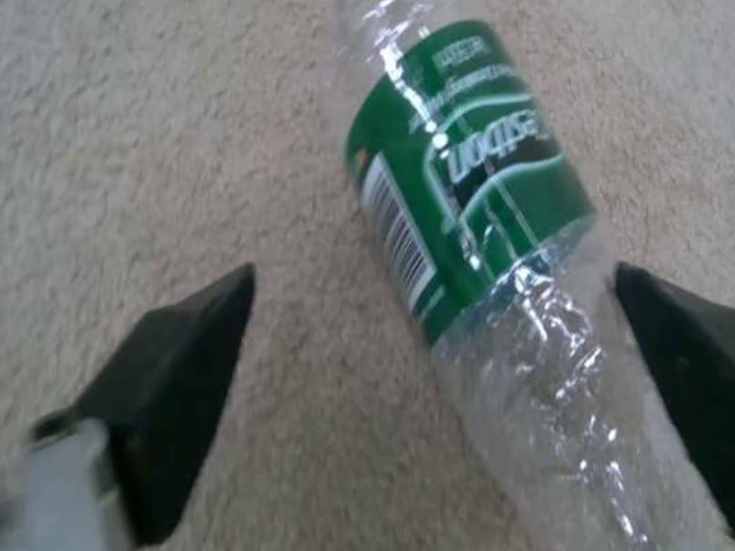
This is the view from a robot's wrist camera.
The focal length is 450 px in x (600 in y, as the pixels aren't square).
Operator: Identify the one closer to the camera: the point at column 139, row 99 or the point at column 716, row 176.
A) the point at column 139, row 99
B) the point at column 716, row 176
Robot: A
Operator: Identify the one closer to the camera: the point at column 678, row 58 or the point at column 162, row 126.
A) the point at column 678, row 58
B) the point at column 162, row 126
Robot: B
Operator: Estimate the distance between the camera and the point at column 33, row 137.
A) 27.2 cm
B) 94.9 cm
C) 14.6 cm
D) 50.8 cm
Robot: C
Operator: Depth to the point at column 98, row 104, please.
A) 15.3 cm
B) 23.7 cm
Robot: A
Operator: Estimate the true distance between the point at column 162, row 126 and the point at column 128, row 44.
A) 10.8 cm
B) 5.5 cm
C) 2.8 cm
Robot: C
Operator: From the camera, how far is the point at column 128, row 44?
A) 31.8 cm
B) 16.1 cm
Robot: B
